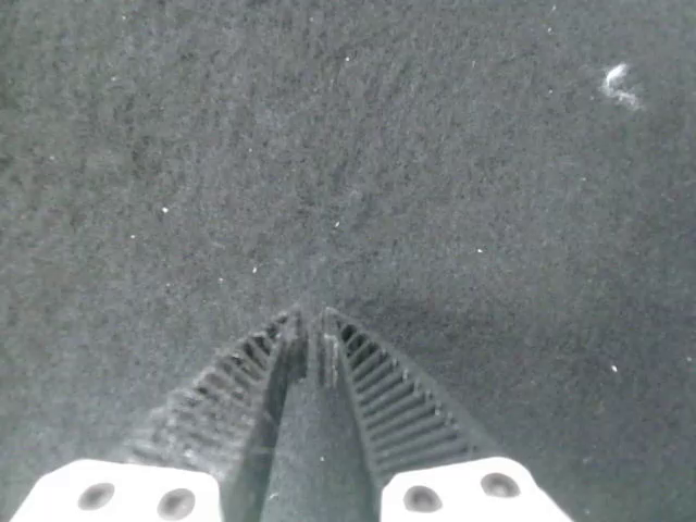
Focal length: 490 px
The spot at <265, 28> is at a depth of 142mm.
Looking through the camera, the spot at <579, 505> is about 133mm away.
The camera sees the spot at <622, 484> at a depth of 132mm.
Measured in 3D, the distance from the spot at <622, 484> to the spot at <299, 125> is 131mm.
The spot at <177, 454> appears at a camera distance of 80mm.
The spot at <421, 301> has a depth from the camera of 136mm.
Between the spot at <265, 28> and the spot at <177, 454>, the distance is 115mm.
